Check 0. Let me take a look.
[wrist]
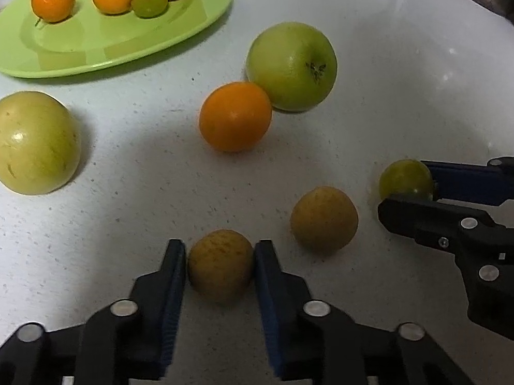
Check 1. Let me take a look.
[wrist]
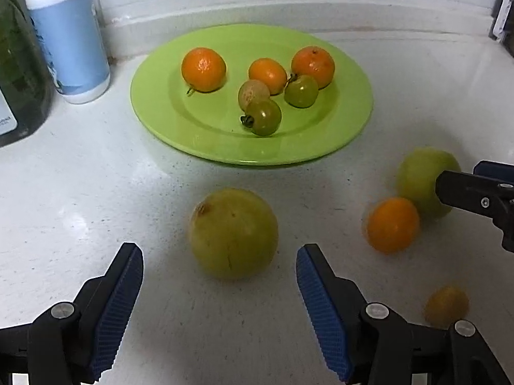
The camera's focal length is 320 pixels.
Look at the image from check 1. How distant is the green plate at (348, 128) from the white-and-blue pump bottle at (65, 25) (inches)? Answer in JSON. {"estimate_in": 9.8}
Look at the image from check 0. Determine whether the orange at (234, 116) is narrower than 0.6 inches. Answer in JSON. {"estimate": false}
